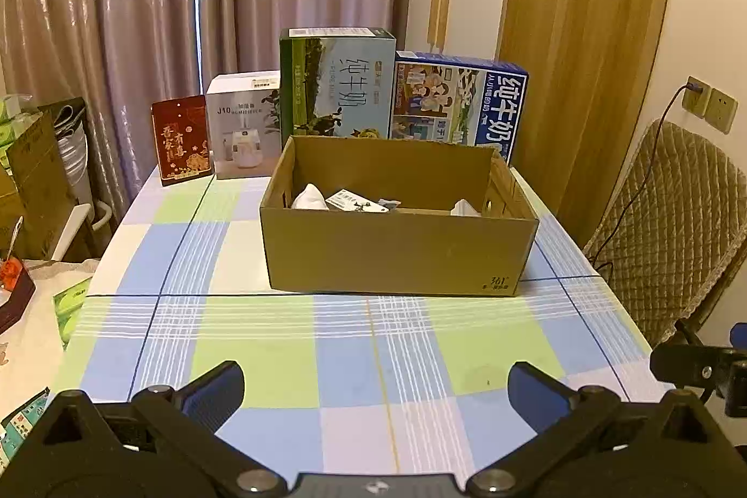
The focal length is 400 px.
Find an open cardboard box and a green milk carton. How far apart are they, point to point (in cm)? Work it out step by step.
Open cardboard box: pixel (395, 254), depth ≈ 48.5 cm
Green milk carton: pixel (336, 84), depth ≈ 65.4 cm
Offset in the image plane ≈ 31.8 cm
Depth offset = 65.4 - 48.5 = 16.9 cm
Total distance = √(offset in the image plane² + depth offset²) = √(31.8² + 16.9²) = 36.0 cm
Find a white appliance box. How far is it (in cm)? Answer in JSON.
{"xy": [244, 125], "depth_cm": 67.2}
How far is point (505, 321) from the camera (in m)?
0.508
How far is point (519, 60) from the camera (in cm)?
78.4
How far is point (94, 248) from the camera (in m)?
1.332
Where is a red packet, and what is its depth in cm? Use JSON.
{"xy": [182, 139], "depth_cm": 66.7}
